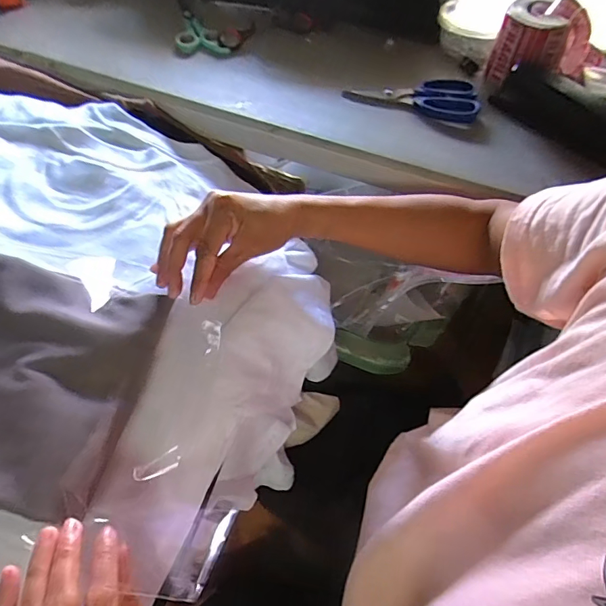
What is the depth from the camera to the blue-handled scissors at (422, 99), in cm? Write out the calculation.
Edges: (343, 90), (479, 112)
True size across the view ~ 16.9 cm
Size in the image = sqrt((479 - 343)**2 + (112 - 90)**2) = 138 px
Focal length ~ 440 px
Distance from the camera = focal length * true size / size in the image = 440 * 16.9 / 138 = 53.9 cm
